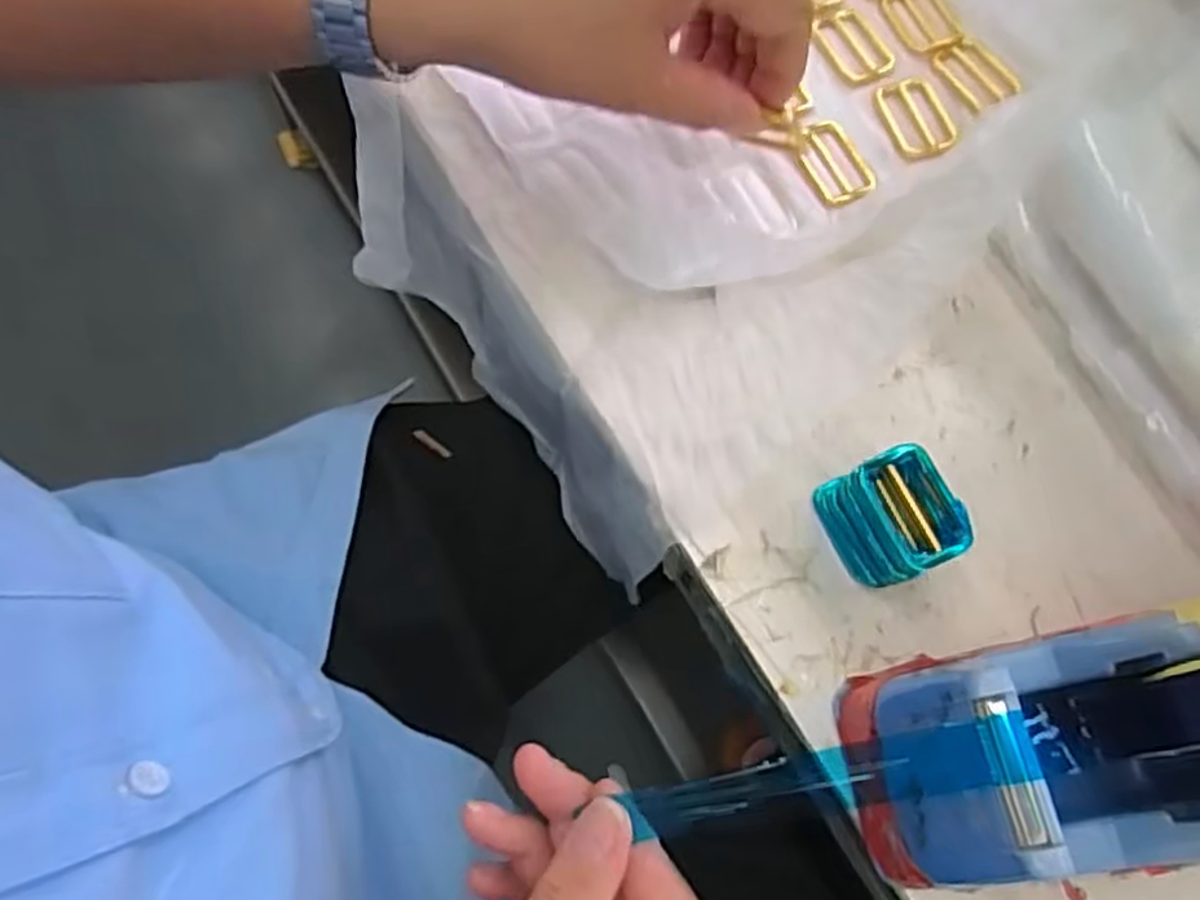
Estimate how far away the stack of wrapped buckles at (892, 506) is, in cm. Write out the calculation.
Edges: (833, 548), (948, 486)
True span ~ 5.1 cm
Span in the image = sqrt((948 - 833)**2 + (548 - 486)**2) = 131 px
Focal length ~ 880 px
Depth = focal length * true span / span in the image = 880 * 5.1 / 131 = 34.3 cm
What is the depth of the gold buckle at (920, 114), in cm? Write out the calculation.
Edges: (895, 82), (936, 156)
True span ~ 4.1 cm
Span in the image = sqrt((936 - 895)**2 + (156 - 82)**2) = 85 px
Depth = focal length * true span / span in the image = 880 * 4.1 / 85 = 42.4 cm
